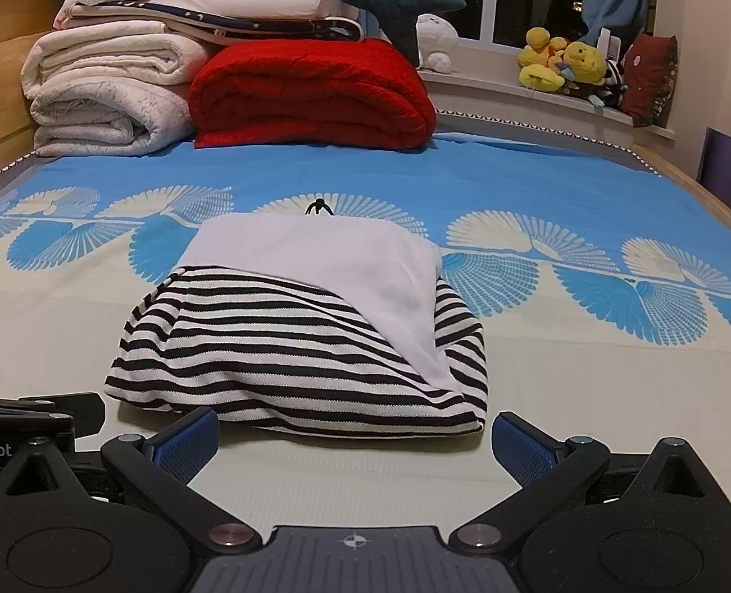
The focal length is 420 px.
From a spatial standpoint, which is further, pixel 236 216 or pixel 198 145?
pixel 198 145

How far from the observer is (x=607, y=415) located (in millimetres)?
332

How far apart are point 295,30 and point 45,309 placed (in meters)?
0.830

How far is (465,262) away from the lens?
1.781 ft

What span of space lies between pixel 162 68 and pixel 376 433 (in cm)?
102.4

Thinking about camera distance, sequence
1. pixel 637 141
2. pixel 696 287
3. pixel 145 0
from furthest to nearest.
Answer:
pixel 637 141
pixel 145 0
pixel 696 287

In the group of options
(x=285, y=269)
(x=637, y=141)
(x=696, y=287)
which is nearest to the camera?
(x=285, y=269)

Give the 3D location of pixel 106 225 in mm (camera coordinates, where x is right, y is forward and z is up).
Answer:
(-426, 594, 122)

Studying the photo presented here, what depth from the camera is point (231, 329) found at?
31.1 centimetres

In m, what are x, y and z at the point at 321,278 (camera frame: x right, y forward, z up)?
(-0.040, 0.375, 0.016)

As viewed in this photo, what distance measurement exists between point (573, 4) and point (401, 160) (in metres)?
1.739

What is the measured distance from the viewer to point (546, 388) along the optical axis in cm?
36.2

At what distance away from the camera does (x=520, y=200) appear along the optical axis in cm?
74.7

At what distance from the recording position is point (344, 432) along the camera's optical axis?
0.967ft

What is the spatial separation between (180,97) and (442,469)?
102.8cm

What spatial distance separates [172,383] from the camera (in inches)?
10.87

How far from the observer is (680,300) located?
498 mm

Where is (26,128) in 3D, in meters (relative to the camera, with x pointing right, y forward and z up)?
(-1.065, 0.927, 0.553)

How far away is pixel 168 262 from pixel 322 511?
15.44 inches

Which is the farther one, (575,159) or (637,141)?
(637,141)

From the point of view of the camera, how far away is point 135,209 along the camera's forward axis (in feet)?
2.112

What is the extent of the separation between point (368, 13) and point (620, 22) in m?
1.307
